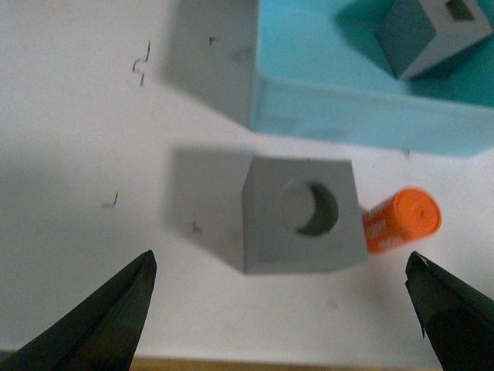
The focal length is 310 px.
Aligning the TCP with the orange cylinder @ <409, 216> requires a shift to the right.
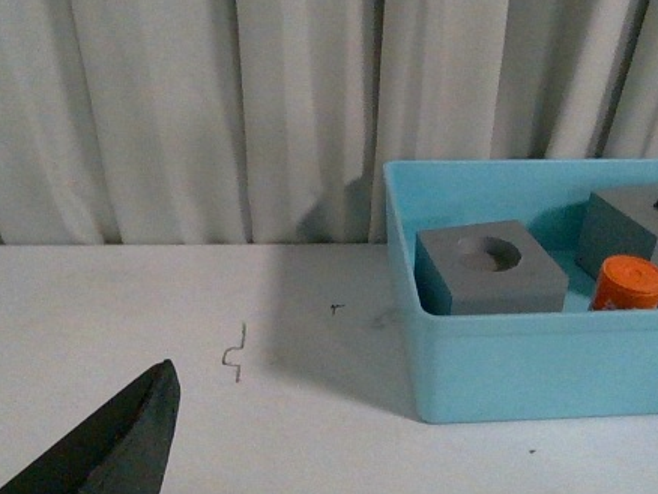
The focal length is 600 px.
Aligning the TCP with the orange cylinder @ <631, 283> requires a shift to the right.
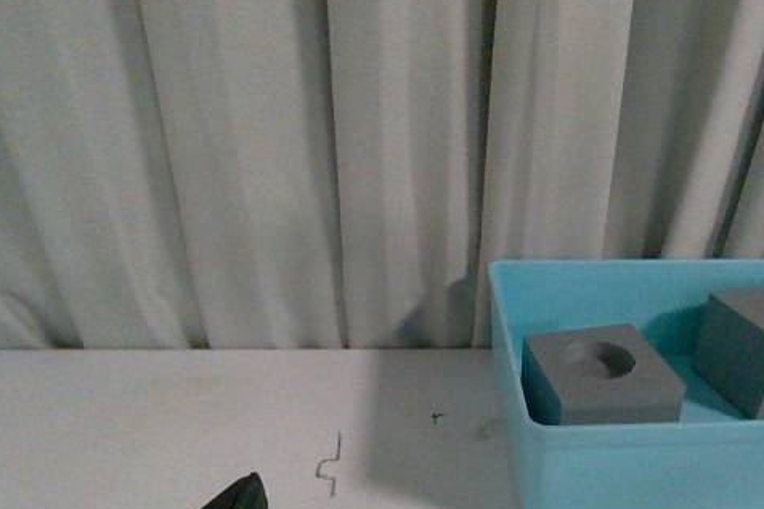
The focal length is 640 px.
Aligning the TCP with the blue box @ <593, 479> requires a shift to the right.
